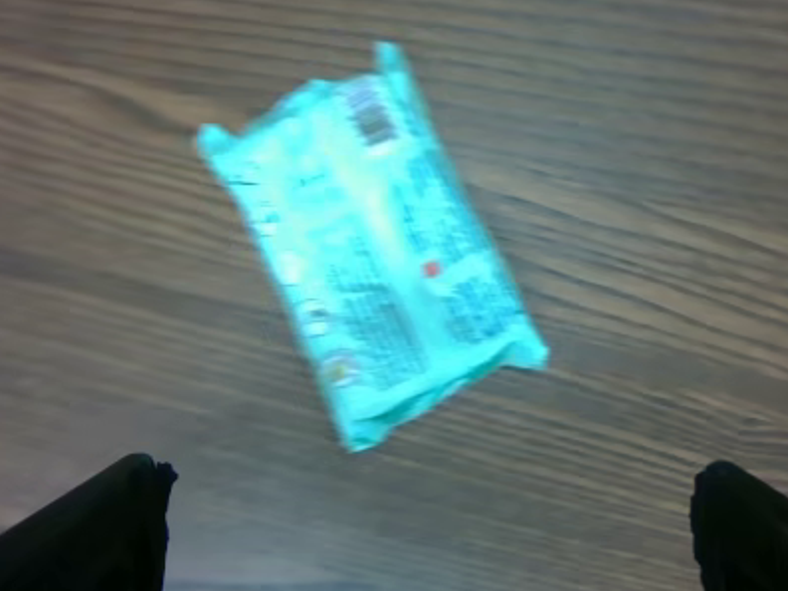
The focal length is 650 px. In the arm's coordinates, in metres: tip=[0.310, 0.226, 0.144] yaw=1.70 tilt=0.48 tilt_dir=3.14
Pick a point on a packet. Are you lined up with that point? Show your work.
Packet: pixel (335, 172)
Where the gripper would land: (422, 375)
Error right in the image ≈ -0.030 m
Error up in the image ≈ 0.070 m
Image right, in the arm's axes = (cos(yaw), sin(yaw)) = (cos(1.70), sin(1.70)) = (-0.129, 0.992)
Image up, in the arm's axes = (-sin(yaw), cos(yaw)) = (-0.992, -0.129)
Move = error right * image right + error up * image up = -0.030 * (-0.129, 0.992) + 0.070 * (-0.992, -0.129) = (-0.066, -0.039) m
Target = tip + move = (0.310, 0.226) + (-0.066, -0.039) = (0.244, 0.187) m
Length of the move = sqrt((-0.066)^2 + (-0.039)^2) = 0.077 m
Lined up (within 0.02 m)? 0.077 >= 0.02, so no
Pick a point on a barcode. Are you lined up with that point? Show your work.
Barcode: pixel (369, 116)
Where the gripper would land: (422, 375)
Error right in the image ≈ -0.019 m
Error up in the image ≈ 0.090 m
Image right, in the arm's axes = (cos(yaw), sin(yaw)) = (cos(1.70), sin(1.70)) = (-0.129, 0.992)
Image up, in the arm's axes = (-sin(yaw), cos(yaw)) = (-0.992, -0.129)
Move = error right * image right + error up * image up = -0.019 * (-0.129, 0.992) + 0.090 * (-0.992, -0.129) = (-0.087, -0.030) m
Target = tip + move = (0.310, 0.226) + (-0.087, -0.030) = (0.223, 0.196) m
Length of the move = sqrt((-0.087)^2 + (-0.030)^2) = 0.092 m
Lined up (within 0.02 m)? 0.092 >= 0.02, so no
